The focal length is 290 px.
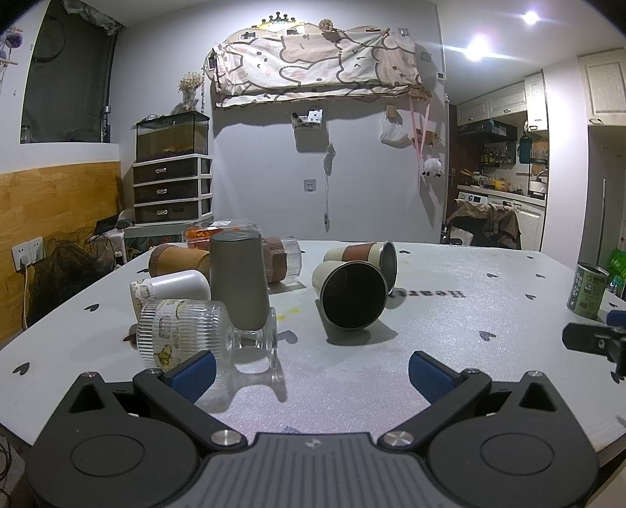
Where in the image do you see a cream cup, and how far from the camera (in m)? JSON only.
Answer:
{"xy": [352, 299], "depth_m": 0.340}

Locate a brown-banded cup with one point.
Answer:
(361, 256)

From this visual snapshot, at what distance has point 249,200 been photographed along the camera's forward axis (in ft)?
4.329

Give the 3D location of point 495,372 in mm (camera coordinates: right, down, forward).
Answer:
(192, 92, 255)

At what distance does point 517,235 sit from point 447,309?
1289 millimetres

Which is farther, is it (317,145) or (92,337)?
(317,145)

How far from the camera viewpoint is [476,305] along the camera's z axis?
405 millimetres

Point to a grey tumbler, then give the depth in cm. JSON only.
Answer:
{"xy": [238, 279], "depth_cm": 31.3}

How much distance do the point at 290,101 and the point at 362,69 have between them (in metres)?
0.370

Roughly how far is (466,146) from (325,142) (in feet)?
9.164

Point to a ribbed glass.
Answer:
(183, 338)

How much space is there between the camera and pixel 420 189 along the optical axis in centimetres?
127.5

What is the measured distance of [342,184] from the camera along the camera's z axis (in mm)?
1288

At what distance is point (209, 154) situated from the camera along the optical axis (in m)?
1.236

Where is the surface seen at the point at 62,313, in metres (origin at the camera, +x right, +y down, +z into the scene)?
(-0.426, 0.048, 0.359)

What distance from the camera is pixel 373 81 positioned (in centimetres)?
106.5

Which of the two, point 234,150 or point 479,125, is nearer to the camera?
point 234,150

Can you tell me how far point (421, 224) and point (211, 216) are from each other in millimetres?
1012

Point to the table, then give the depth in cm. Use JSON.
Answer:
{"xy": [450, 348], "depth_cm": 30.2}

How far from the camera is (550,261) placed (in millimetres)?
650

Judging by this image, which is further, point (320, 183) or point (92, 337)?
point (320, 183)

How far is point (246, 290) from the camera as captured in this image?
32.1 centimetres
